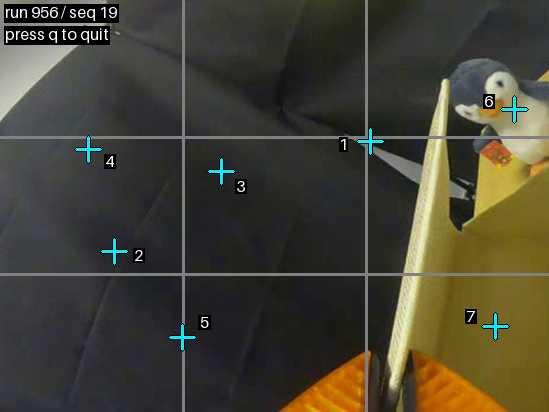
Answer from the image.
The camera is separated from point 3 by 101.7 centimetres.
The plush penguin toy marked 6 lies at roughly 45.4 centimetres from the camera.
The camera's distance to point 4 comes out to 95.5 centimetres.
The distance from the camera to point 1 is 116.9 centimetres.
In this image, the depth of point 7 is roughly 32.0 centimetres.
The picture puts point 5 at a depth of 81.1 centimetres.
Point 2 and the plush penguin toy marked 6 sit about 87.5 centimetres from each other.
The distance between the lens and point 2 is 86.1 centimetres.
